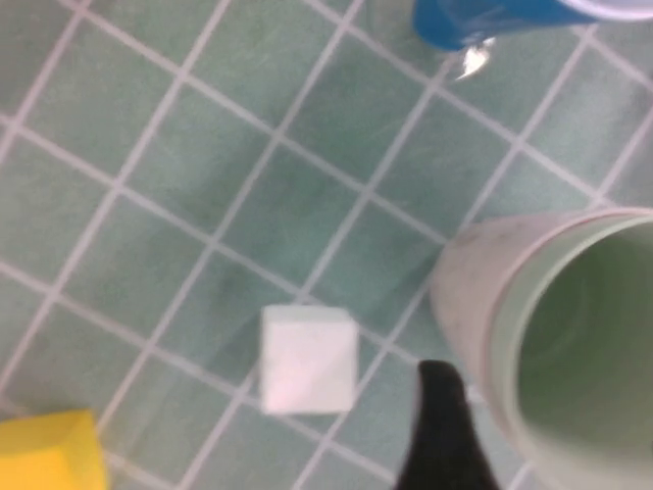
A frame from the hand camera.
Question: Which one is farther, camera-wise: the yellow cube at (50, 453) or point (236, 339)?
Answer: My answer is point (236, 339).

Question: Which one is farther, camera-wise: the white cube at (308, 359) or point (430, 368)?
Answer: My answer is the white cube at (308, 359).

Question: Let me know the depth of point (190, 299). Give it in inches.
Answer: Around 9.6 inches.

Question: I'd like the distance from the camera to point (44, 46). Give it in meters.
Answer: About 0.227 meters.

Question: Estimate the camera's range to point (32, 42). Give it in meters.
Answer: Its depth is about 0.226 meters.

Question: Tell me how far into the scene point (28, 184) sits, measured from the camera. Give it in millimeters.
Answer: Its depth is about 232 millimeters.

